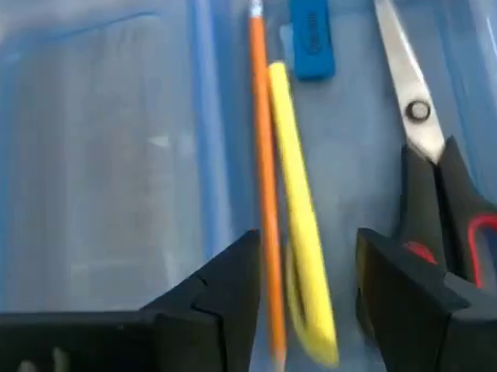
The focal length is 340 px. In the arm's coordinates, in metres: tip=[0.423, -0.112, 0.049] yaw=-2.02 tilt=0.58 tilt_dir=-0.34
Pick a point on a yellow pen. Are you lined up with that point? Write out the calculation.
Yellow pen: at (313, 324)
Where the gripper would land: (307, 249)
Offset right in the picture ~ 0.002 m
Offset up in the picture ~ -0.028 m
Picture right, in the arm's axes = (cos(yaw), sin(yaw)) = (cos(-2.02), sin(-2.02)) = (-0.434, -0.901)
Picture up, in the arm's axes = (-sin(yaw), cos(yaw)) = (0.901, -0.434)
Move = offset right * picture right + offset up * picture up = 0.002 * (-0.434, -0.901) + (-0.028) * (0.901, -0.434) = (-0.026, 0.010) m
New position = tip + move = (0.423, -0.112) + (-0.026, 0.010) = (0.397, -0.102) m
Distance to move = sqrt((-0.026)**2 + 0.010**2) = 0.028 m
Lined up (within 0.02 m)? 0.028 >= 0.02, so no
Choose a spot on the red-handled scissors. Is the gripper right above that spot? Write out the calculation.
Red-handled scissors: at (443, 204)
Where the gripper would land: (307, 249)
Offset right in the picture ~ 0.060 m
Offset up in the picture ~ 0.019 m
Picture right, in the arm's axes = (cos(yaw), sin(yaw)) = (cos(-2.02), sin(-2.02)) = (-0.434, -0.901)
Picture up, in the arm's axes = (-sin(yaw), cos(yaw)) = (0.901, -0.434)
Move = offset right * picture right + offset up * picture up = 0.060 * (-0.434, -0.901) + 0.019 * (0.901, -0.434) = (-0.009, -0.062) m
New position = tip + move = (0.423, -0.112) + (-0.009, -0.062) = (0.414, -0.174) m
Distance to move = sqrt((-0.009)**2 + (-0.062)**2) = 0.063 m
Lined up (within 0.02 m)? 0.063 >= 0.02, so no
